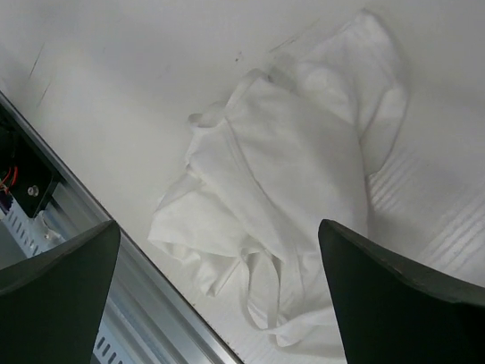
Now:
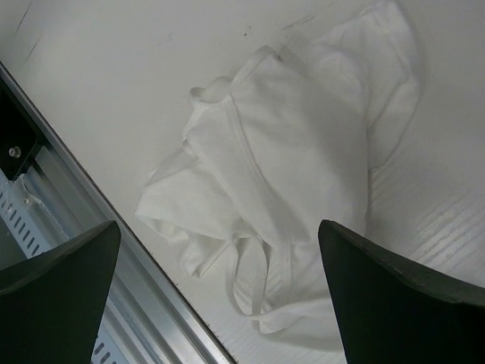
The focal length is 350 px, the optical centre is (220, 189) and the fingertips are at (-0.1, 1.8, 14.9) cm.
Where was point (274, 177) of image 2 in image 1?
[275, 192]
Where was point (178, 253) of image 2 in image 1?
[191, 274]
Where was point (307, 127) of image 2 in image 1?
[301, 141]
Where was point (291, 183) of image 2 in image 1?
[291, 196]
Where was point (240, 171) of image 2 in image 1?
[242, 189]
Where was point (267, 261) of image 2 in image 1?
[278, 274]
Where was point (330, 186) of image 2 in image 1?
[329, 195]
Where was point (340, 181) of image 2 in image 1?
[338, 189]
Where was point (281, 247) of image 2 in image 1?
[289, 258]
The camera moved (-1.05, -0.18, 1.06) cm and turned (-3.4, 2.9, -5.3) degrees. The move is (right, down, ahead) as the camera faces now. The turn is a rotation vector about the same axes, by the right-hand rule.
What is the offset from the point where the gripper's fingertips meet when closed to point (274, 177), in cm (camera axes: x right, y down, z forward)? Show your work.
In image 1: (275, 192)
Lens distortion: small
With the camera's turn undone = (275, 192) rotated by (3.4, -2.9, 5.3) degrees = (257, 176)
Shift in x = 257 - 274 = -17 px
Pixels from centre = 257 - 220 = 37 px
Depth = (focal length × move right - pixels from centre × move ahead) / shift = (350 × (-1.05) - 37 × 1.06) / (-17) = (-367.5 - 39.22) / (-17) = -406.72 / (-17) = 23.9 cm
Right of the camera = (x - centre x) × depth / focal length = (274 - 220) × 23.9 / 350 = 3.7 cm
Down from the camera = (y - centre y) × depth / focal length = (177 - 189) × 23.9 / 350 = -0.8 cm
Offset = (right, down, depth) - fingertips = (3.7, -0.8, 23.9) - (-0.1, 1.8, 14.9) = (3.8, -2.6, 9.0) cm
Between the fingers? no
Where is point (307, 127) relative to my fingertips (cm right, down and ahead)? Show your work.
In image 1: (301, 141)
Lens distortion: small
With the camera's turn undone = (301, 141) rotated by (3.4, -2.9, 5.3) degrees = (288, 127)
Shift in x = 288 - 307 = -19 px
Pixels from centre = 288 - 220 = 68 px
Depth = (focal length × move right - pixels from centre × move ahead) / shift = (350 × (-1.05) - 68 × 1.06) / (-19) = (-367.5 - 72.08) / (-19) = -439.58 / (-19) = 23.1 cm
Right of the camera = (x - centre x) × depth / focal length = (307 - 220) × 23.1 / 350 = 5.7 cm
Down from the camera = (y - centre y) × depth / focal length = (127 - 189) × 23.1 / 350 = -4.1 cm
Offset = (right, down, depth) - fingertips = (5.7, -4.1, 23.1) - (-0.1, 1.8, 14.9) = (5.8, -5.9, 8.2) cm
Between the fingers? no
